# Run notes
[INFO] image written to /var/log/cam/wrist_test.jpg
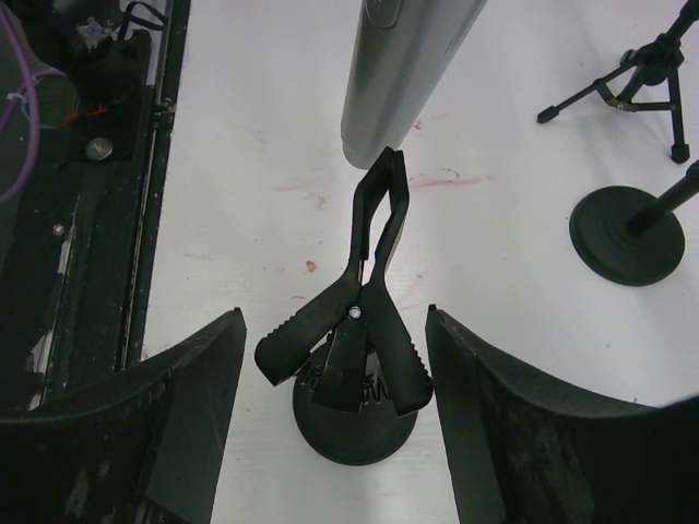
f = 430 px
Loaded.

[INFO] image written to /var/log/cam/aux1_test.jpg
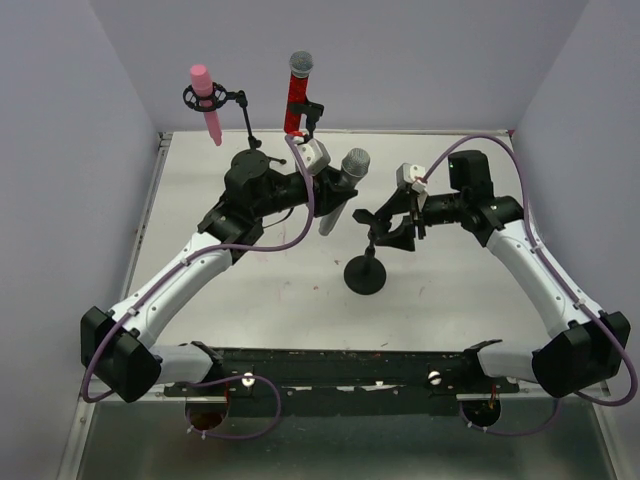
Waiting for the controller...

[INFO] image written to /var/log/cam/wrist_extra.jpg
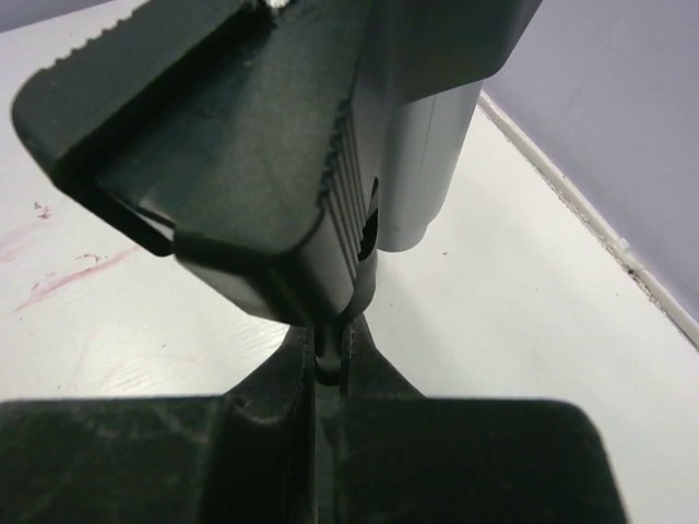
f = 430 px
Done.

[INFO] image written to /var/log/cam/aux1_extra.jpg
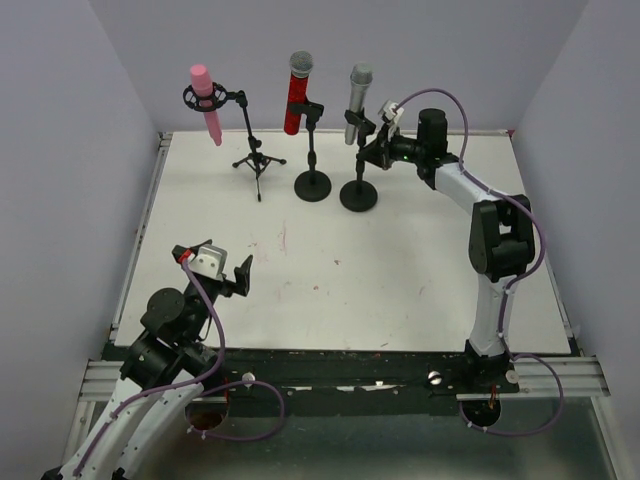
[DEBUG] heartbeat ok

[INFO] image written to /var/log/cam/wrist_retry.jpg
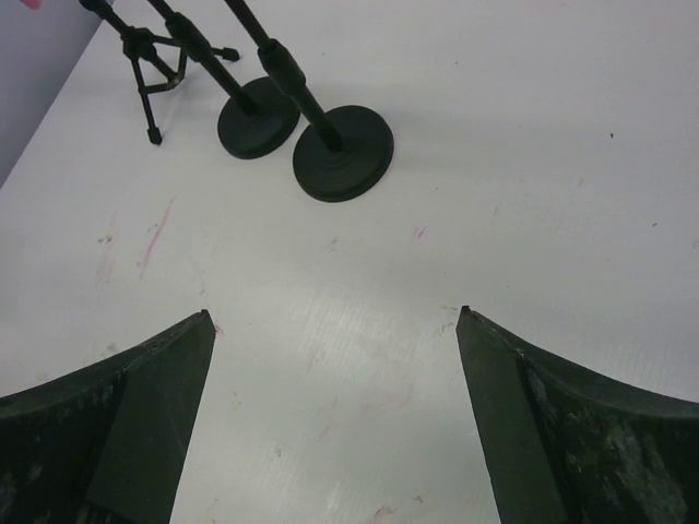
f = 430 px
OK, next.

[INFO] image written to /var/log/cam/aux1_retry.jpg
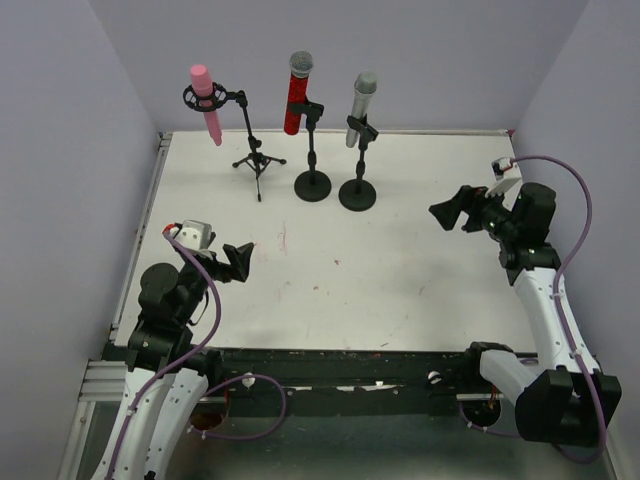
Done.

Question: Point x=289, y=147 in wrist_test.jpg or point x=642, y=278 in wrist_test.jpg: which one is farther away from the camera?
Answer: point x=289, y=147 in wrist_test.jpg

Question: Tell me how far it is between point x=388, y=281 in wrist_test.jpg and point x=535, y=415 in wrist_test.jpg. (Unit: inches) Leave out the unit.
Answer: 14.2

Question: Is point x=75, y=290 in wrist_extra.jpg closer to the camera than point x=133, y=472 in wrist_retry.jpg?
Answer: no

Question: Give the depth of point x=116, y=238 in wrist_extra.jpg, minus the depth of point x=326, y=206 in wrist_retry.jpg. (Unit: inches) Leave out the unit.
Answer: -2.7

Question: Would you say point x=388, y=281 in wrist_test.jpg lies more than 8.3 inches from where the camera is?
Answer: yes

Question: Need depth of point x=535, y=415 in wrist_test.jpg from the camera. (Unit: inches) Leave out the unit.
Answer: 2.4

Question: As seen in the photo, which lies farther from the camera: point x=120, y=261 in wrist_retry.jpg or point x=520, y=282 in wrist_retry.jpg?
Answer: point x=120, y=261 in wrist_retry.jpg

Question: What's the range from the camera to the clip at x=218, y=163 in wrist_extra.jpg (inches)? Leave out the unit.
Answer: 2.4

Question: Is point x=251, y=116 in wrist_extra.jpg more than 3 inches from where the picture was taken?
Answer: no

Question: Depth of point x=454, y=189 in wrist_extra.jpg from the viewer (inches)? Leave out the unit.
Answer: 15.0

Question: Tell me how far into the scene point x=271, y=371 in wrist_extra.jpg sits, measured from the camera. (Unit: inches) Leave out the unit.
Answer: 3.6

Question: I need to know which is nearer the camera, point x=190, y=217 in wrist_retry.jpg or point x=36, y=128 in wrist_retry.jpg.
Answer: point x=190, y=217 in wrist_retry.jpg

